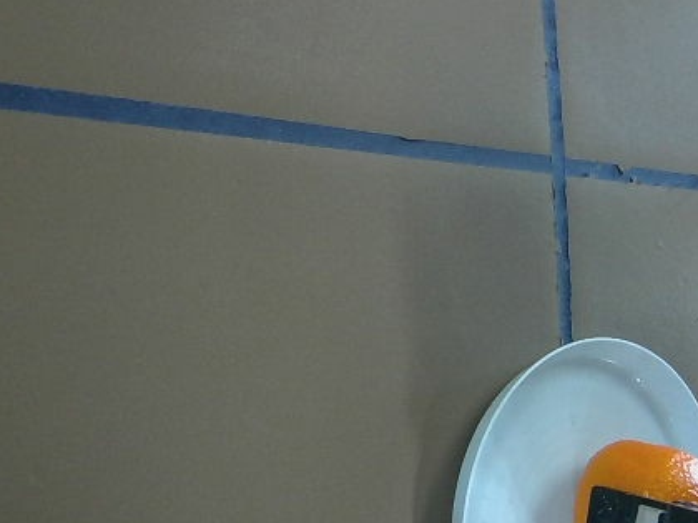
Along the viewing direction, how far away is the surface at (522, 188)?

40.7 cm

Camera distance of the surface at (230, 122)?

32.9 cm

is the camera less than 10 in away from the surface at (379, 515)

No

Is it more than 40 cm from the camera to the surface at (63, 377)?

No

